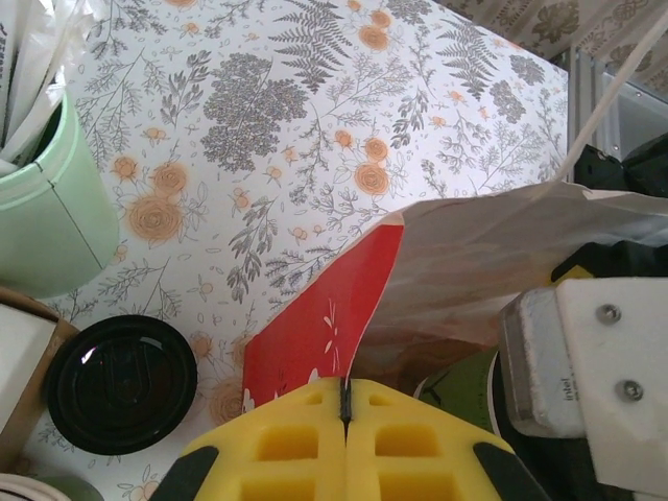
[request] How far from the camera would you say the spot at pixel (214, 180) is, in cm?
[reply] 38.6
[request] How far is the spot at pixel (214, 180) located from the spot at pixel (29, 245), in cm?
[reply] 17.4
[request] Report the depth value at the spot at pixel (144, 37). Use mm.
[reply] 421
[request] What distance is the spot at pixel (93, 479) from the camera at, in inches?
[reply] 10.9
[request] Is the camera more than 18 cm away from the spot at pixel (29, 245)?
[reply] yes
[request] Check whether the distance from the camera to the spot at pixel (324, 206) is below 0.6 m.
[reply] yes
